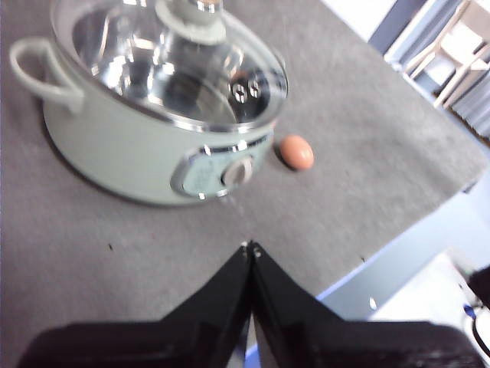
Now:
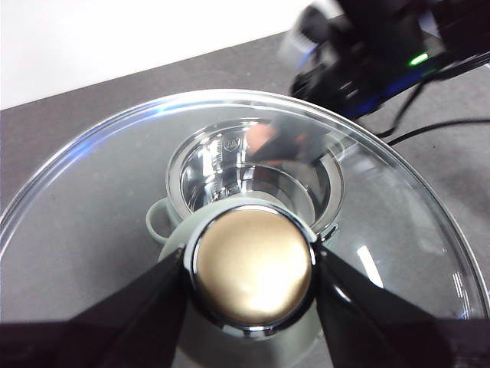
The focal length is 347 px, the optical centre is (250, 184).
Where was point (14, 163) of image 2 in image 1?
out of view
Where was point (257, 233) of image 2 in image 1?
out of view
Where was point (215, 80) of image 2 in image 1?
out of view
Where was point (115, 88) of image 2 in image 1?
out of view
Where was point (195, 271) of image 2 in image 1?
moved
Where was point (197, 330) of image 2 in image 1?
moved
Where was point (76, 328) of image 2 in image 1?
on the gripper
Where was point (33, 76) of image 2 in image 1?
out of view
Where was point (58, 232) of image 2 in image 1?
out of view
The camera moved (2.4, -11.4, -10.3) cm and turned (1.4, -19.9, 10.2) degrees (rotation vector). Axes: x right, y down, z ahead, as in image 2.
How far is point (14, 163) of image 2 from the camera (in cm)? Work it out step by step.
In image 1: out of view, so can't triangulate
Depth by eye ≈ 64.5 cm
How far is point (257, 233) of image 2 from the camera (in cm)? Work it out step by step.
In image 1: out of view, so can't triangulate
Depth by eye ≈ 11.1 cm
